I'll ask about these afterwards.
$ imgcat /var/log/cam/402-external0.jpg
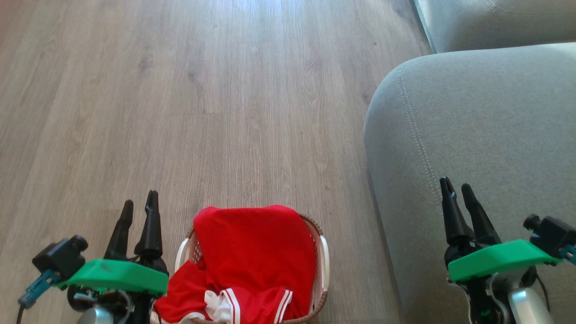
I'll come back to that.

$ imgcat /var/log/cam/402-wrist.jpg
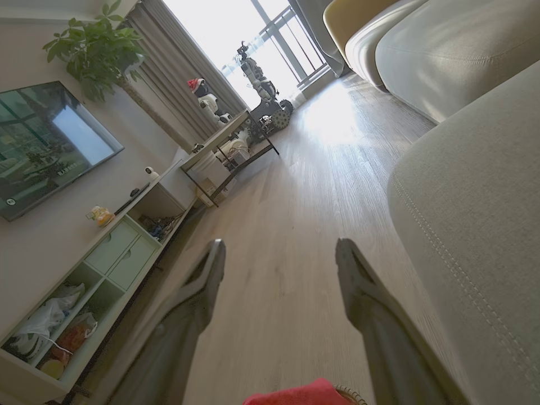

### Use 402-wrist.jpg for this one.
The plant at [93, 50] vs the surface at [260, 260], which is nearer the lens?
surface at [260, 260]

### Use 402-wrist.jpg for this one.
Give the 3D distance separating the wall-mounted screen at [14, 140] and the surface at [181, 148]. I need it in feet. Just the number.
4.7

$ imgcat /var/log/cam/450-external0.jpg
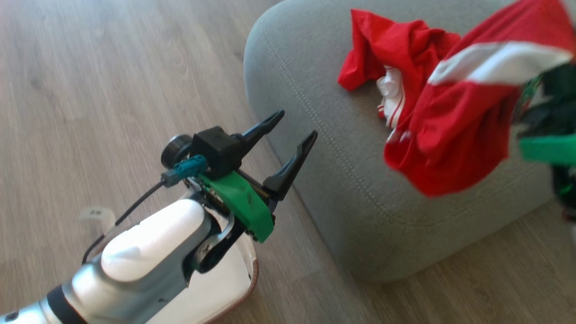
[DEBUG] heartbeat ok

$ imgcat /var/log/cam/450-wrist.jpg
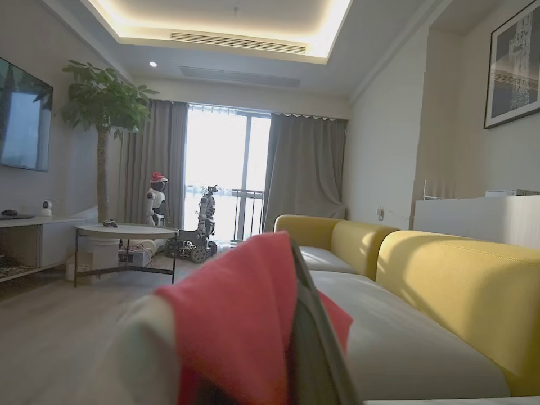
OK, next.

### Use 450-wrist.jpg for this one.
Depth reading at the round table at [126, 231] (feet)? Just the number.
7.3

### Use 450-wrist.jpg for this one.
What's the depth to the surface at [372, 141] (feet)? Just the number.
9.6

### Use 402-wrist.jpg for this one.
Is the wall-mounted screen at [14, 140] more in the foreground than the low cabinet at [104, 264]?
No.

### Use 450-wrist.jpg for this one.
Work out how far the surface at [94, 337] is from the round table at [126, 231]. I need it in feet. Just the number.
3.1

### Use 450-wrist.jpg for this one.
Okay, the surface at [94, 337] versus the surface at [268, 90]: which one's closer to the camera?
surface at [94, 337]

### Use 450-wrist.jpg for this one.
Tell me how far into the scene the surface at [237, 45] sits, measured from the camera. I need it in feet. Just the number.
10.4

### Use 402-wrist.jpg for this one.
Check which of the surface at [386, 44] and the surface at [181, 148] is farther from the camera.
surface at [181, 148]

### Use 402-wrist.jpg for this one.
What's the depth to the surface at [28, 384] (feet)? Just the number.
3.9

